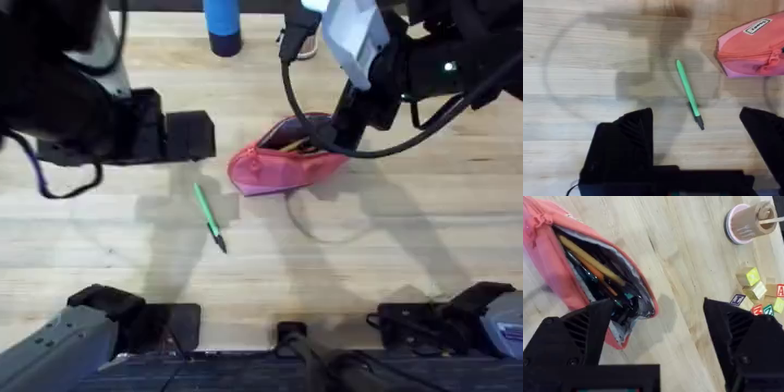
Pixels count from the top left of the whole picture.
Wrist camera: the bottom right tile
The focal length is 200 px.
**Question:** How long would a straight line from the bag @ x=545, y=256 to the point at x=564, y=242 be? Report lengths in mm. Answer in a sentence.
**Answer:** The distance of the bag @ x=545, y=256 from the point at x=564, y=242 is about 46 mm.

**Question:** How long would a straight line from the point at x=614, y=275 to the yellow-orange pen @ x=589, y=258 be? Report lengths in mm. Answer in a sentence.
**Answer:** The distance of the point at x=614, y=275 from the yellow-orange pen @ x=589, y=258 is about 41 mm.

**Question:** How long would a straight line from the point at x=626, y=267 to the point at x=587, y=277 be? Report lengths in mm. Answer in a sentence.
**Answer:** The distance of the point at x=626, y=267 from the point at x=587, y=277 is about 73 mm.

**Question:** How long would a straight line from the point at x=561, y=355 to the point at x=695, y=251 be? Report lengths in mm. Answer in a sentence.
**Answer:** The distance of the point at x=561, y=355 from the point at x=695, y=251 is about 328 mm.

**Question:** Depth reading at the bag @ x=545, y=256? Report lengths in mm. Answer in a sentence.
**Answer:** The camera sees the bag @ x=545, y=256 at a depth of 230 mm.

**Question:** camera to the yellow-orange pen @ x=589, y=258 longer than camera to the point at x=695, y=251? True or false?
**Answer:** false

**Question:** Guess how far the point at x=561, y=355 is from the lens. Report lengths in mm. Answer in a sentence.
**Answer:** From the viewpoint of this photo, the point at x=561, y=355 is 114 mm away.

